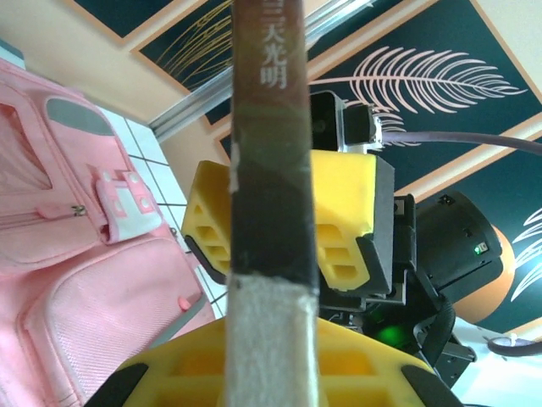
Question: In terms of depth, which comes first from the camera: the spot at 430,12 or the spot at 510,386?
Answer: spot at 510,386

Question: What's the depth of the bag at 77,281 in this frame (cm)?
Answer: 24.8

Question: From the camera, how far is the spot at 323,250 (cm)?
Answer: 13.0

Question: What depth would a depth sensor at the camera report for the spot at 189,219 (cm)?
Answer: 14.9

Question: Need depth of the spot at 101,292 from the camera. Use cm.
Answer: 26.8

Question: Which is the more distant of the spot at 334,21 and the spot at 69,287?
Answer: spot at 334,21

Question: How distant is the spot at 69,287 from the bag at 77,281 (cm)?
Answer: 1.2

